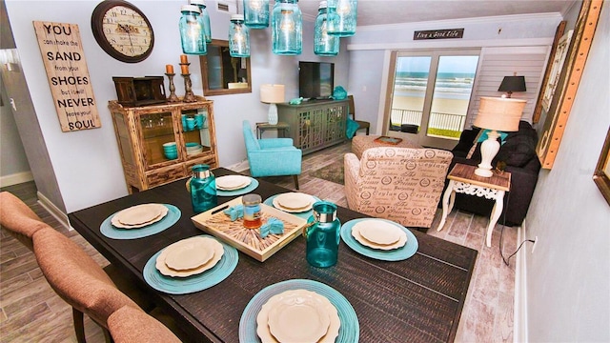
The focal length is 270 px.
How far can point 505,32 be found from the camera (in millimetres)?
4418

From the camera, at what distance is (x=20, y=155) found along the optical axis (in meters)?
3.66

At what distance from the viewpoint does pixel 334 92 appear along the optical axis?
559cm

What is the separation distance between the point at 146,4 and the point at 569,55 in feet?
13.1

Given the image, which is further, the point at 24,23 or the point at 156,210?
the point at 24,23

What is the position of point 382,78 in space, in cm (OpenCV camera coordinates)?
(163, -195, 575)

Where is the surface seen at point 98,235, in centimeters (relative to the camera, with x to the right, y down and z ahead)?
(-93, 29, 124)

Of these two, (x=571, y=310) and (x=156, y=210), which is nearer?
(x=571, y=310)

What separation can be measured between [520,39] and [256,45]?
4.13 metres

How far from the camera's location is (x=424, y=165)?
86.3 inches

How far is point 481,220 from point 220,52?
3726 mm

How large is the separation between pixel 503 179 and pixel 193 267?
8.41 feet

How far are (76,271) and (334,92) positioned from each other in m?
5.31

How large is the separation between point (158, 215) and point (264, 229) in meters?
0.58

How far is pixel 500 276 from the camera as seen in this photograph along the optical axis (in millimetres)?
2074

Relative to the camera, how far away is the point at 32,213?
1123mm

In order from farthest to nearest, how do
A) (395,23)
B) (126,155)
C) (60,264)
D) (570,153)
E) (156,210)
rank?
1. (395,23)
2. (126,155)
3. (570,153)
4. (156,210)
5. (60,264)

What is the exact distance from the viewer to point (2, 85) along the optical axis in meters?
3.18

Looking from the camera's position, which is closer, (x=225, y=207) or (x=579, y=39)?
(x=225, y=207)

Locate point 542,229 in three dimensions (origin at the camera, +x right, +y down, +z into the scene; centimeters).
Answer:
(161, 39, 186)

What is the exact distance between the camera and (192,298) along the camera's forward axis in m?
0.90

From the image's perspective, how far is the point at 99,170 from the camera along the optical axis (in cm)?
276

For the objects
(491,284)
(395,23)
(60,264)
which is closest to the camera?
(60,264)
